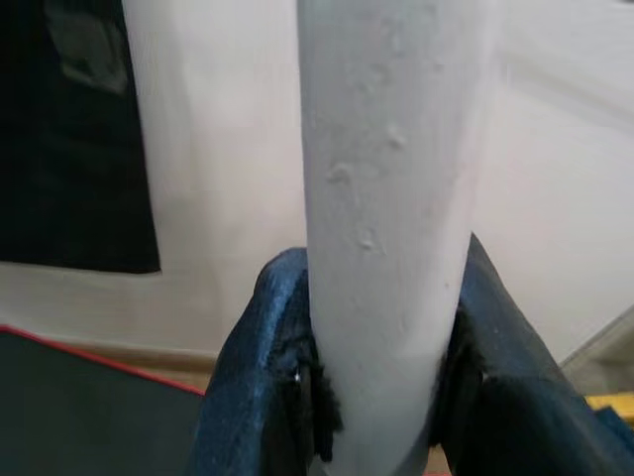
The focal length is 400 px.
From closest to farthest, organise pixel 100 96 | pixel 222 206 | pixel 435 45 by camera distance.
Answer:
pixel 435 45 < pixel 100 96 < pixel 222 206

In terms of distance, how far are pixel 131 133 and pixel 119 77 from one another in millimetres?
50

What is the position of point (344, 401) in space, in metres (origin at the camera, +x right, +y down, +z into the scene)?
(0.004, 0.026, 0.063)

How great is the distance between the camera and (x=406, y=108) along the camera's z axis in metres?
0.056

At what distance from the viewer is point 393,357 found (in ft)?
0.192

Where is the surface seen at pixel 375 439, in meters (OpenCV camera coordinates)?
(0.009, 0.033, 0.065)

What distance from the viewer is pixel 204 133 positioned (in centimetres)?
42.4

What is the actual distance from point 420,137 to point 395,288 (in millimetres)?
21

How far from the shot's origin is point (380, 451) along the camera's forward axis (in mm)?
65

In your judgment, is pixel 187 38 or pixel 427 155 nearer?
pixel 427 155

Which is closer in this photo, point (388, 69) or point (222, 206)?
point (388, 69)

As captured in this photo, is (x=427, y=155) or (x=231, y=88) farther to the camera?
(x=231, y=88)

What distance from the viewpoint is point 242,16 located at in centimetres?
34.7

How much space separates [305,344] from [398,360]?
1.4 cm

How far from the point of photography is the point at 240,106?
1.327 feet

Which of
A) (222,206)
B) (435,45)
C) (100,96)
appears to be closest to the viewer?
(435,45)

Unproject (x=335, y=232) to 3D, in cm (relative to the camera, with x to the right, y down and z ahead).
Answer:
(0.3, 0.0, 5.8)

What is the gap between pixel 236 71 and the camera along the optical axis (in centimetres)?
38.0

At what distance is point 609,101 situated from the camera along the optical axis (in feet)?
1.260

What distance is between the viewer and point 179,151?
437 mm

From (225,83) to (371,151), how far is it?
367 millimetres

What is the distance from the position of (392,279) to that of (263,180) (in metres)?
0.425

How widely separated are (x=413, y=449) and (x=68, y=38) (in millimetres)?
374
